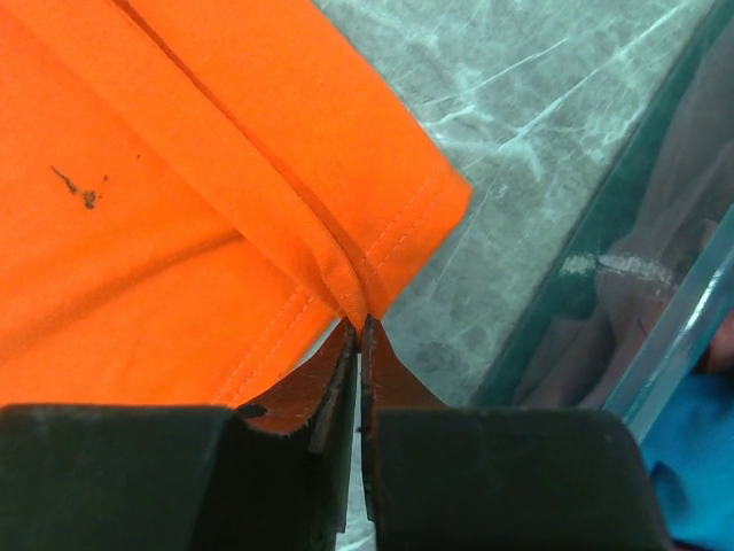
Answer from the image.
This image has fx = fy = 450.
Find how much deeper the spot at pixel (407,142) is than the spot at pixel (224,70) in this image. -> 2.2 centimeters
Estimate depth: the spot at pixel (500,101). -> 17.1 centimeters
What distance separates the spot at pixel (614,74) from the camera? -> 18.2 centimeters
